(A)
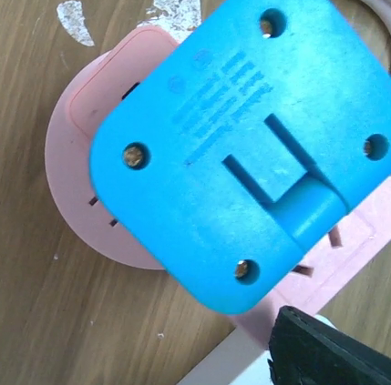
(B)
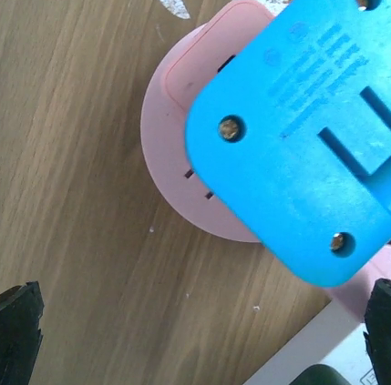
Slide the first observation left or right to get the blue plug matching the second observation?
right
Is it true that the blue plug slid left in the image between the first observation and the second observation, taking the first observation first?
no
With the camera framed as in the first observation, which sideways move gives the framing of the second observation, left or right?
left
